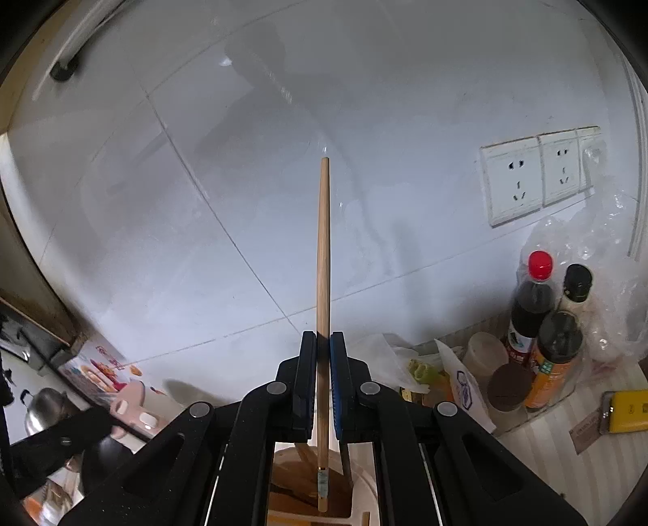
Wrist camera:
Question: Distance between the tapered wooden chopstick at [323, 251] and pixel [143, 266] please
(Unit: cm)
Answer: about 25.7 cm

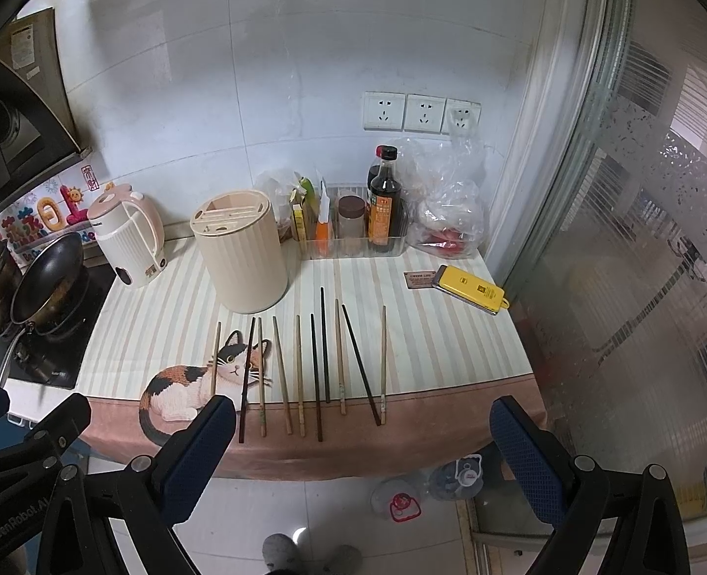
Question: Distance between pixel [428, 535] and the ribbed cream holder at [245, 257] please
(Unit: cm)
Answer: about 117.0 cm

